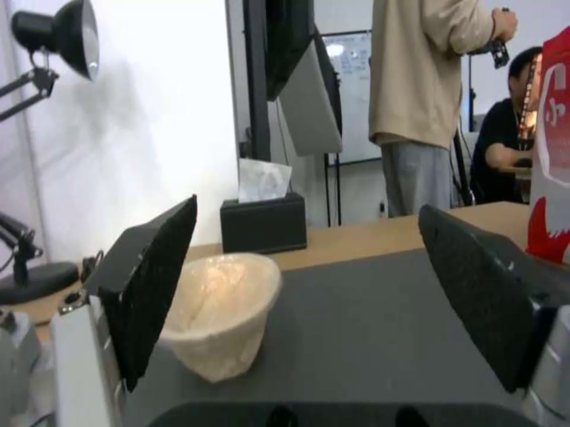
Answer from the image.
Let me know the depth of the spot at pixel [14, 268]. In mm, please. A rough figure will do.
605 mm
What distance separates the spot at pixel [488, 77] from the camera, in mm? A rough figure will do.
3033 mm
Looking at this photo, what's the depth of the spot at pixel [398, 104], in mm? A rough figure will do.
1175 mm
Range to the spot at pixel [199, 173], in mm? A rough figure will do.
814 mm
Determine whether the spot at pixel [534, 279] is located at a distance greater than 40 mm from the camera. Reply YES or NO.
YES
Depth estimate for the spot at pixel [271, 222], please. In mm, please. A rough figure will do.
684 mm
If you measured straight from the spot at pixel [534, 279] to the spot at pixel [488, 77] with a ruler, what would you get, in mm? A rough figure will do.
3788 mm
So how far away from us is the spot at pixel [427, 381] in this picture, in mm? A rough figure will do.
298 mm
